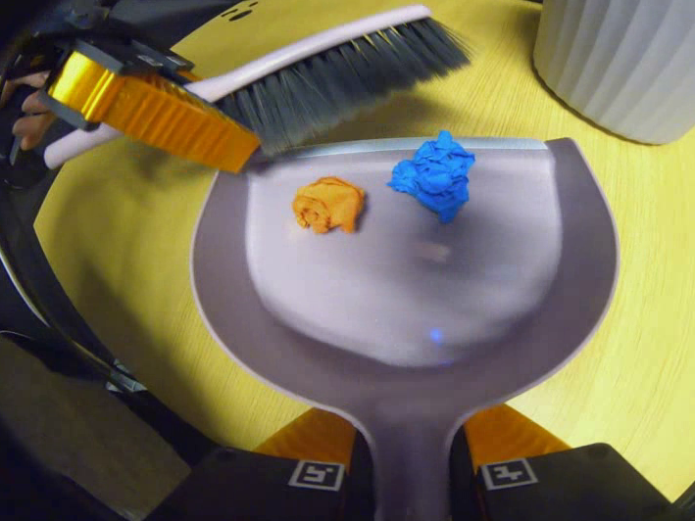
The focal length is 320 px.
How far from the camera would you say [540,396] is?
0.468ft

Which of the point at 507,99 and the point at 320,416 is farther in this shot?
the point at 507,99

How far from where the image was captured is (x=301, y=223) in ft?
0.598

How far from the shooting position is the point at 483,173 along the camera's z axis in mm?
160

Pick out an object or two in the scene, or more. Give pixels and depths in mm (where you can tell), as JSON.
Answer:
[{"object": "bench", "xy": [691, 280]}, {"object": "white bin", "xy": [642, 45]}, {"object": "dustpan", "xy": [407, 280], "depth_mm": 167}, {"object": "broom", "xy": [328, 74]}]

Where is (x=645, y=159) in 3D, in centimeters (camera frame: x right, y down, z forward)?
(22.5, -9.0, 14.7)

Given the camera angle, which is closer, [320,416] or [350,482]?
[350,482]

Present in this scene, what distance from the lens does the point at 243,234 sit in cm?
18.7

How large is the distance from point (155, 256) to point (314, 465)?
272mm

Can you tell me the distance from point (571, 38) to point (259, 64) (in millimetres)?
192

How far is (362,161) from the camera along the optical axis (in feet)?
0.576

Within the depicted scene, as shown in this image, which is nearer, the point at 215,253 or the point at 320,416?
the point at 320,416

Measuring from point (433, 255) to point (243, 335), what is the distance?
4.33 inches

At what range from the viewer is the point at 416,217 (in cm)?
17.1

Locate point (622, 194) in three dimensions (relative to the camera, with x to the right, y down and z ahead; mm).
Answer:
(186, -51, 149)

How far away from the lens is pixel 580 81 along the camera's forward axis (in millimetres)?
139

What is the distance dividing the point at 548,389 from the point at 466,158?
6.39 inches

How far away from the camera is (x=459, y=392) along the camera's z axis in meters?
0.116
